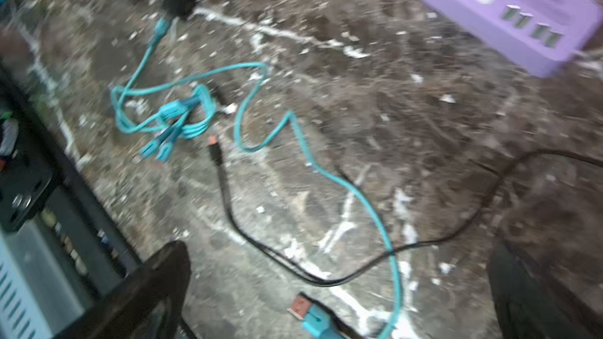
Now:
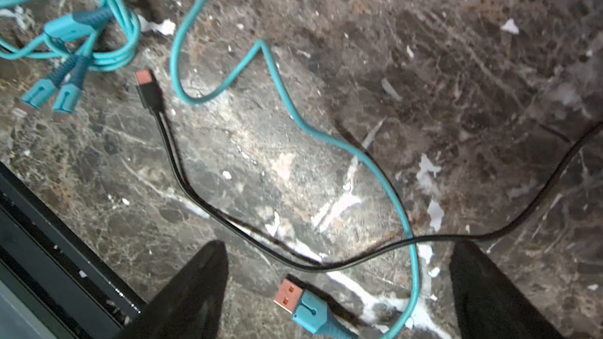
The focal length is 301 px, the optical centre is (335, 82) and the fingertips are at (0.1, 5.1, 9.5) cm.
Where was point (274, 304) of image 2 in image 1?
[289, 320]
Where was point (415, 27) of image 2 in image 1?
[387, 101]
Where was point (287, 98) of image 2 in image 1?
[305, 150]
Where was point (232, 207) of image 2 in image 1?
[261, 235]
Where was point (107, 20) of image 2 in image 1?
[196, 104]
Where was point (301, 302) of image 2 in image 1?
[309, 311]
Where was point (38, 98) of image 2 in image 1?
[148, 151]
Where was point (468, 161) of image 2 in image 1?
[430, 192]
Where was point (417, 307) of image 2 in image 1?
[401, 319]
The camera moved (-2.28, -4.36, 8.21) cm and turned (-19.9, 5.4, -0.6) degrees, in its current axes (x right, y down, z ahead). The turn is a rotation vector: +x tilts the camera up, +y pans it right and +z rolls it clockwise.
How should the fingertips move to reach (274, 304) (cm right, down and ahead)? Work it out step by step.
Same point in image 1: (289, 320)
Lens distortion: small
Corrected for the turn = (289, 320) rotated by (19.9, -5.4, 0.6) degrees = (268, 184)
Parallax in y = 184 - 304 = -120 px
Pixels from centre = 184 - 82 = 102 px
Depth = (focal length * move down - pixels from centre * move ahead) / parallax = (301 * (-4.36) - 102 * 8.21) / (-120) = (-1312.36 - 837.42) / (-120) = -2149.78 / (-120) = 17.9 cm
Right of the camera ≈ -3.7 cm
Down from the camera ≈ 12.3 cm
From the fingertips = (right, down, depth) - fingertips = (-3.7, 12.3, 17.9) - (0.1, 5.1, 9.5) = (-3.8, 7.2, 8.4) cm
Would closing now pinch that exact spot? no
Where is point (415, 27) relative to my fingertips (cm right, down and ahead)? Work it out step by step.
Same point in image 1: (387, 101)
Lens distortion: small
Corrected for the turn = (387, 101) rotated by (19.9, -5.4, 0.6) degrees = (360, -5)
Parallax in x = 360 - 415 = -55 px
Pixels from centre = 360 - 335 = 25 px
Depth = (focal length * move right - pixels from centre * move ahead) / parallax = (301 * (-2.28) - 25 * 8.21) / (-55) = (-686.28 - 205.25) / (-55) = -891.53 / (-55) = 16.2 cm
Right of the camera ≈ 4.3 cm
Down from the camera ≈ -2.8 cm
From the fingertips = (right, down, depth) - fingertips = (4.3, -2.8, 16.2) - (0.1, 5.1, 9.5) = (4.2, -7.9, 6.7) cm
Would closing now pinch that exact spot? no
